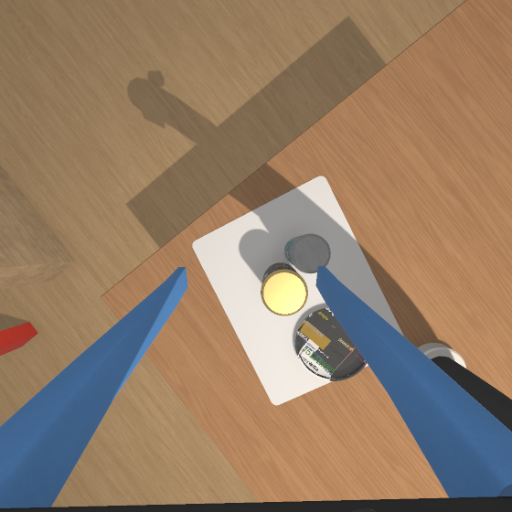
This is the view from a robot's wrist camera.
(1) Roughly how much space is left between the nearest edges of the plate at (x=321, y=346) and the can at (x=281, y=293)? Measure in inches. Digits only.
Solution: 2
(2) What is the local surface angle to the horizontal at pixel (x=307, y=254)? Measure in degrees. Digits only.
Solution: 0
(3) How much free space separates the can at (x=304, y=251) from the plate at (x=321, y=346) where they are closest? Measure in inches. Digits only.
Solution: 4
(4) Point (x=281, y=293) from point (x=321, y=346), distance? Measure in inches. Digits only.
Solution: 8
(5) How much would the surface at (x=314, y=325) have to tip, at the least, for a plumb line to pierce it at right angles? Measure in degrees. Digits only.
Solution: 2
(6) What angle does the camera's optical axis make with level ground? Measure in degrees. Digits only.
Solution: 85
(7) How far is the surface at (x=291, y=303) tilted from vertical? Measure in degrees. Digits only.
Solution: 90
